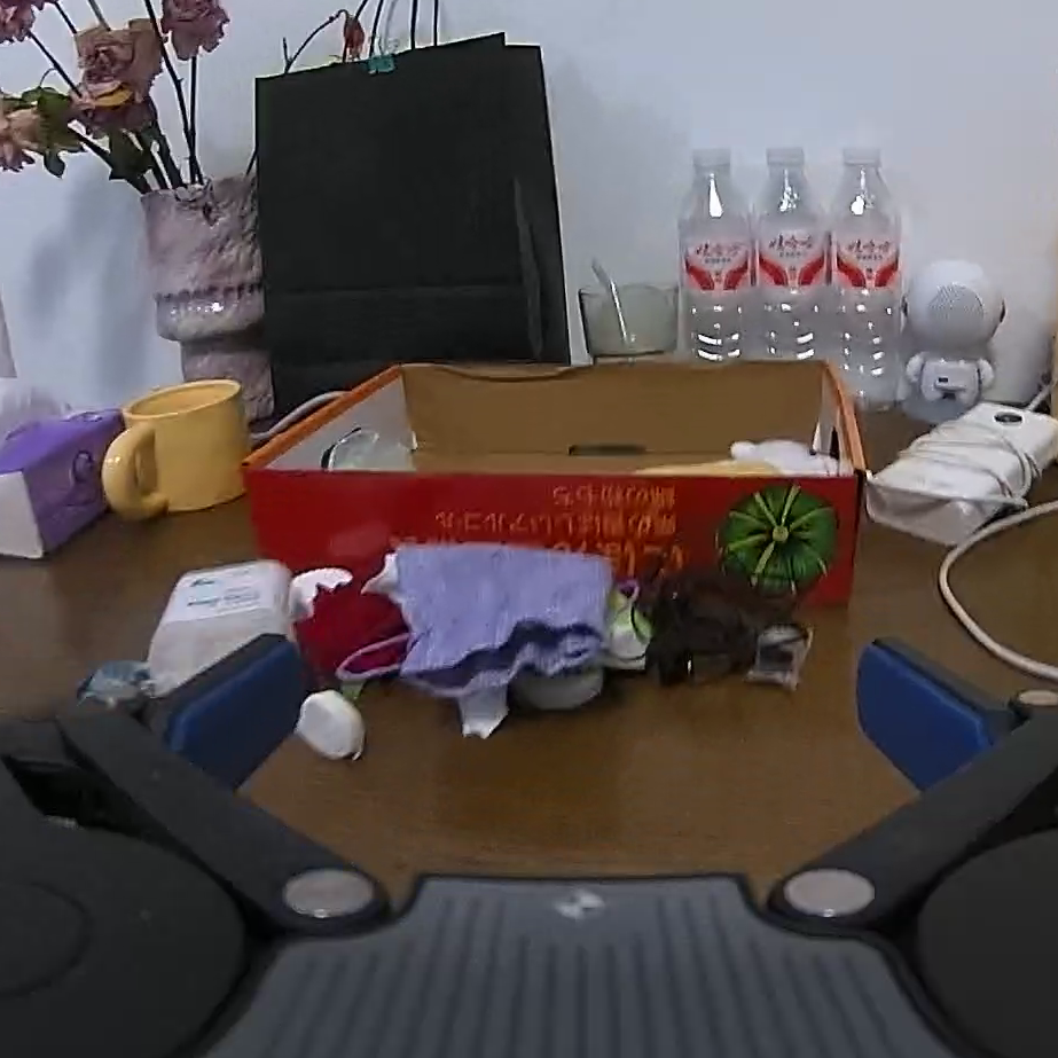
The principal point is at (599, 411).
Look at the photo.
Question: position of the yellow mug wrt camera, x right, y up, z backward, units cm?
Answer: -28.9, -0.6, -56.7

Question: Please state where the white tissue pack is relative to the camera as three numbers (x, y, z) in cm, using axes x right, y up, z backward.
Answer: -16.0, -7.7, -34.8

